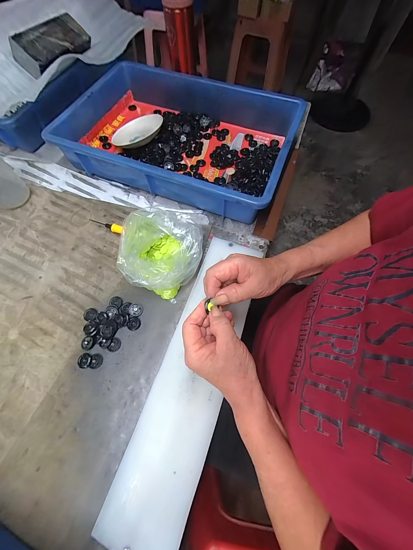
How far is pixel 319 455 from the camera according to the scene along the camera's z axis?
0.580ft

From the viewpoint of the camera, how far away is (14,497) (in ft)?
0.807

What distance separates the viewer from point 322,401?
0.606 feet

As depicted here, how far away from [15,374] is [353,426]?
1.309 feet

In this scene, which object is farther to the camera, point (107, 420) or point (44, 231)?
point (44, 231)

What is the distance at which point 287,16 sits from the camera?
98.4 cm

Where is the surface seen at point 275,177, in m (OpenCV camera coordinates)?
(0.109, -0.155, 0.343)

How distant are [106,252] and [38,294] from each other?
12.2 cm

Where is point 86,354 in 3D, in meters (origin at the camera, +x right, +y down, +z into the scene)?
(-0.171, 0.114, 0.308)

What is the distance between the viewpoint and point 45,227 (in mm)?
395

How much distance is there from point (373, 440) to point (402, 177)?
1.592 meters

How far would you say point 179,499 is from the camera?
9.58 inches

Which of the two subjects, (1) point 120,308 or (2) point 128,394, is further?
(1) point 120,308

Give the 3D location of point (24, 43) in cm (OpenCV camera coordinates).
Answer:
(-33.4, -42.6, 39.6)

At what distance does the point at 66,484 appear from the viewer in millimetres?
252

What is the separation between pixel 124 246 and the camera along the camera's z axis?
0.323 metres

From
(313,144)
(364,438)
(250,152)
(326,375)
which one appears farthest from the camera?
(313,144)

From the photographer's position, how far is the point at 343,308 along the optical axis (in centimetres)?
20.9

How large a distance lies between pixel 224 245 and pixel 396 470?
31.0cm

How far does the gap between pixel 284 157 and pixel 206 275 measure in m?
0.262

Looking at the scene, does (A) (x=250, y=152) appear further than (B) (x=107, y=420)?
Yes

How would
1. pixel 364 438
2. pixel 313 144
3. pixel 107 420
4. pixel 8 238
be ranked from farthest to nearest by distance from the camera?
1. pixel 313 144
2. pixel 8 238
3. pixel 107 420
4. pixel 364 438

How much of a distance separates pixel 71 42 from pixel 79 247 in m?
0.439
